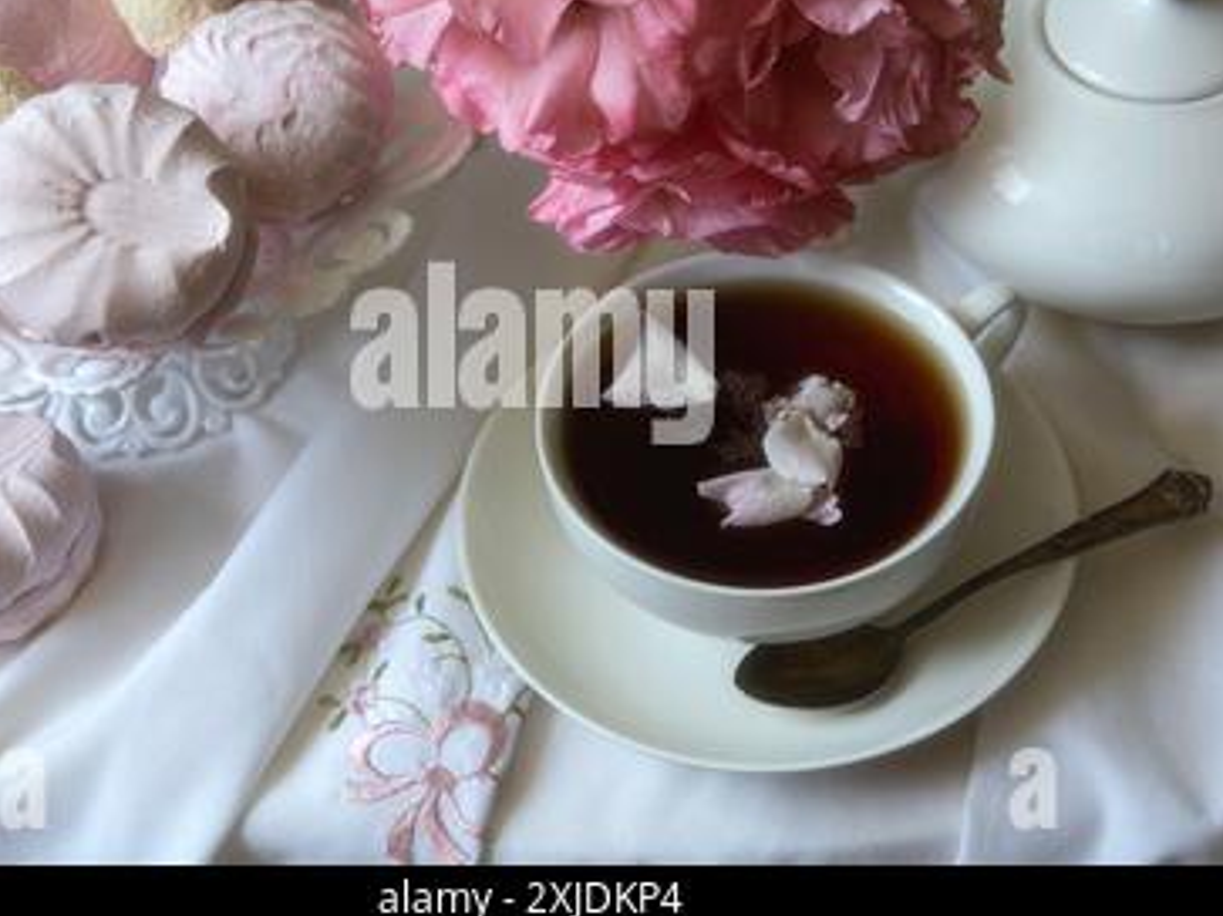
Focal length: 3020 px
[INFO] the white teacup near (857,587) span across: 0.095 metres
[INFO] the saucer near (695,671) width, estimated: 0.140 metres
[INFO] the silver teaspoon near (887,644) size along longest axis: 0.121 metres
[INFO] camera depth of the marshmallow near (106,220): 0.711 metres
